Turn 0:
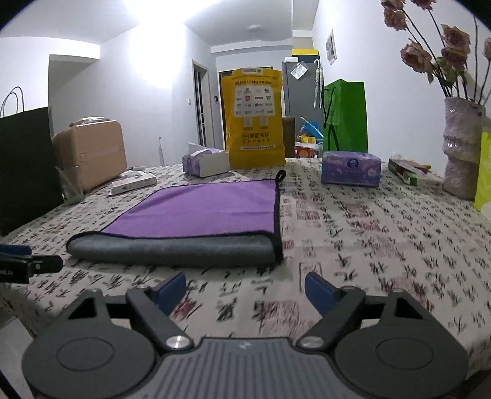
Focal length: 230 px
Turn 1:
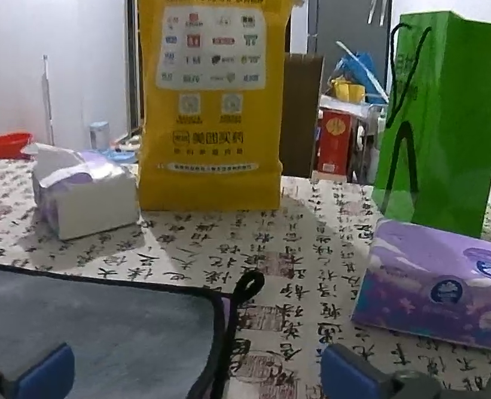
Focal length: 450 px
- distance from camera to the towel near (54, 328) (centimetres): 31
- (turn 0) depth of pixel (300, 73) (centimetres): 262
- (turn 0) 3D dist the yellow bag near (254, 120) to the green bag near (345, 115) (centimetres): 26
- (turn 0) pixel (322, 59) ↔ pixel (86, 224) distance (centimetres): 325
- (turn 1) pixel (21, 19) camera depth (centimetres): 257
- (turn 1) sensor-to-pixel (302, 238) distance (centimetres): 50
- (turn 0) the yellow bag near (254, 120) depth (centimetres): 61
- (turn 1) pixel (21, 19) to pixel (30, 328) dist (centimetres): 295
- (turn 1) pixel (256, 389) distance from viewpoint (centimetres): 28
